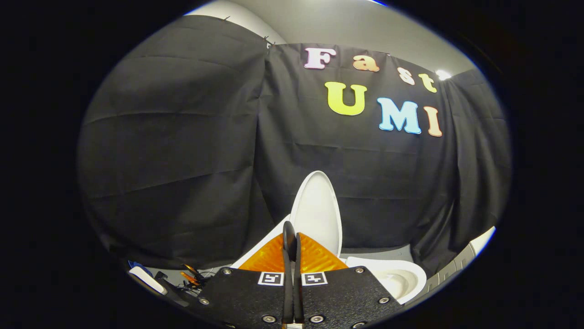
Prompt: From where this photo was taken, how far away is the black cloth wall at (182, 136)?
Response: 55.7 cm

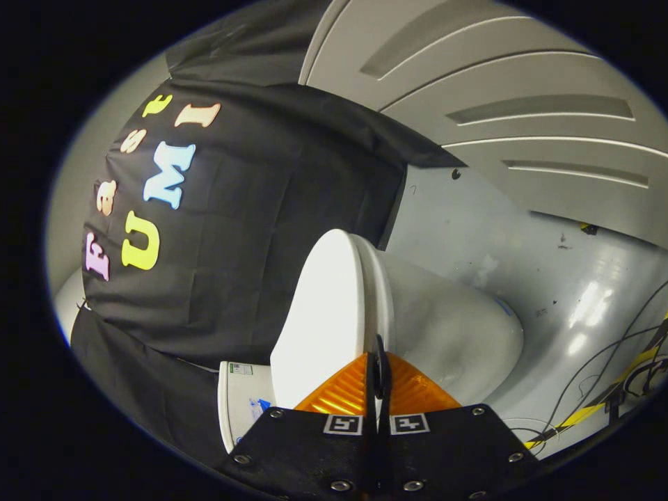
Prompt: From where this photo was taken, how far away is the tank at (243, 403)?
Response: 35.2 cm

